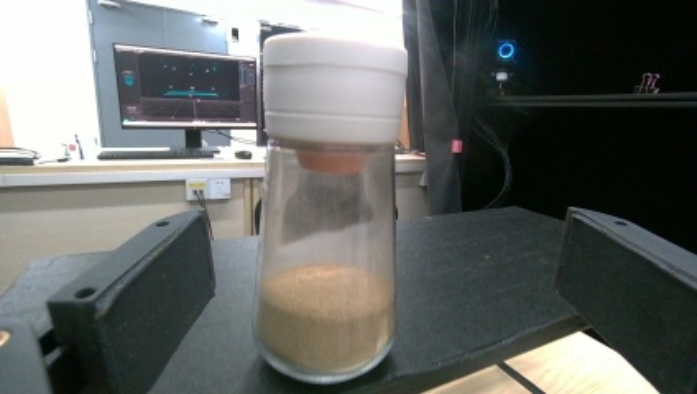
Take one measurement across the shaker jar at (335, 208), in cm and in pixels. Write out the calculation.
Real size: about 5.4 cm
Opposite edges: (261, 205), (391, 211)
Apparent size = sqrt((391 - 261)^2 + (211 - 205)^2) = 130 px
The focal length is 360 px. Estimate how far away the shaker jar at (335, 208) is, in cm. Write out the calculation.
Depth = focal length * real size / apparent size = 360 * 5.4 / 130 = 15.0 cm
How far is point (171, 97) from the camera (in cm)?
161.5
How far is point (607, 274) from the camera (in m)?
0.080
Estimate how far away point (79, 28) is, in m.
3.010
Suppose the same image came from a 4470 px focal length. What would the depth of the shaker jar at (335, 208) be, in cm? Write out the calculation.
Depth = focal length * real size / apparent size = 4470 * 5.4 / 130 = 185.7 cm
